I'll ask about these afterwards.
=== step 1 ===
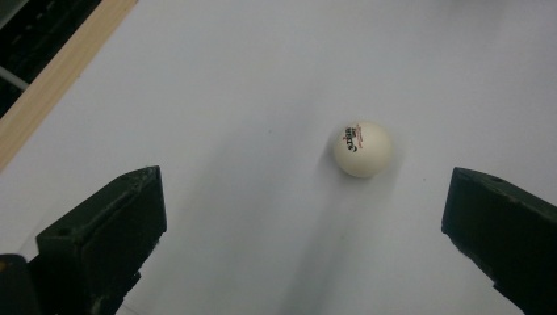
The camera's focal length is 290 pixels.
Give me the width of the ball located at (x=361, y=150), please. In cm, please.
4.0 centimetres
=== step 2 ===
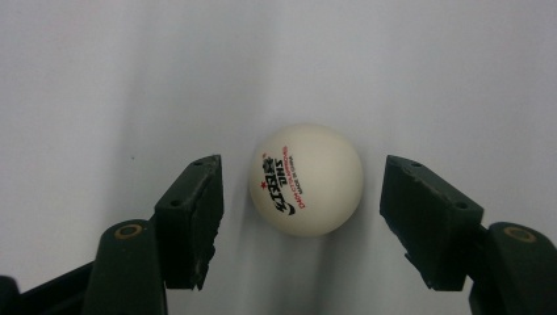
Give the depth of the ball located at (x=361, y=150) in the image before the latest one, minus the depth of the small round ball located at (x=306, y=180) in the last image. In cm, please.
10.8 centimetres
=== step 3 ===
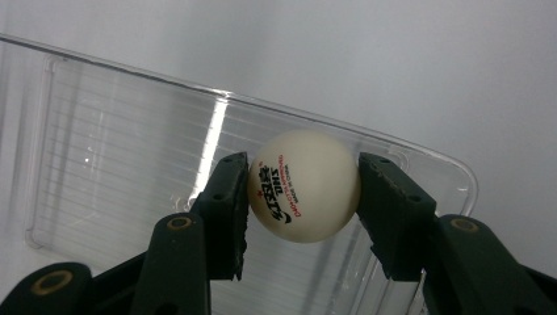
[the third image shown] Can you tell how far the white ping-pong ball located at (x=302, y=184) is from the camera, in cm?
7.8 centimetres
